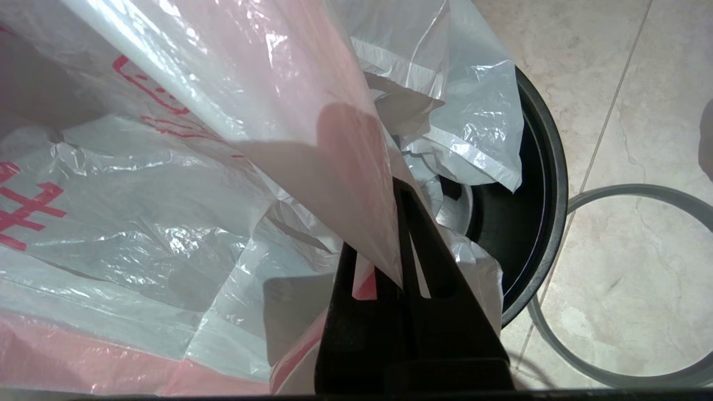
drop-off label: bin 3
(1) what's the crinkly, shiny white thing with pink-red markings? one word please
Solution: bag
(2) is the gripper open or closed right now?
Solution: closed on the plastic bag
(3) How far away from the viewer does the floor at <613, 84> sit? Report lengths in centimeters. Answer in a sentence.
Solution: Relative to the camera, the floor at <613, 84> sits at a depth of 45.3 cm.
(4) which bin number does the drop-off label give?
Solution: bin 3
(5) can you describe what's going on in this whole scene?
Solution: a black gripper is holding a white and pink plastic bag over a round black container. a grey ring is lying on the pale tiled floor next to it.
